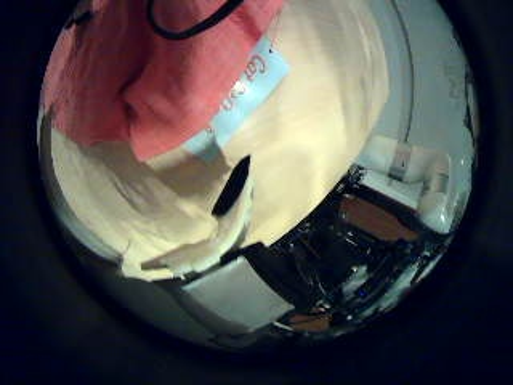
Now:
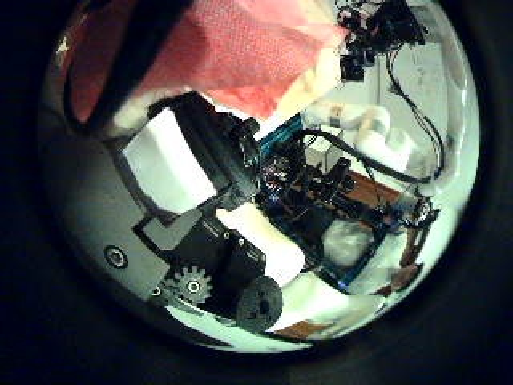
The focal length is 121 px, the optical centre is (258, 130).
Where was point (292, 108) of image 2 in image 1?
[346, 163]
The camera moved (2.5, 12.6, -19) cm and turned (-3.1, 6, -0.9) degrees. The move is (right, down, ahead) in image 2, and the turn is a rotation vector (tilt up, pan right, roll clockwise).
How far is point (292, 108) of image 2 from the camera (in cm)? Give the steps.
Same point in image 1: (346, 163)
Lens distortion: too large to triangulate
Depth by eye ≈ 39.4 cm
